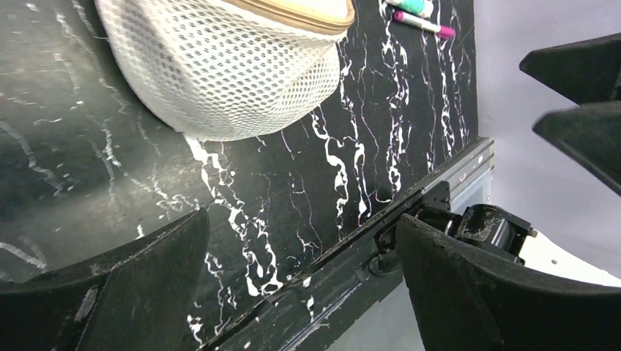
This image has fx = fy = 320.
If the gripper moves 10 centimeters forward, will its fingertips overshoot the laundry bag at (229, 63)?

Yes

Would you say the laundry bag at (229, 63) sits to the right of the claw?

No

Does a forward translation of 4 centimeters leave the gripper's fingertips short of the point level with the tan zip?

Yes

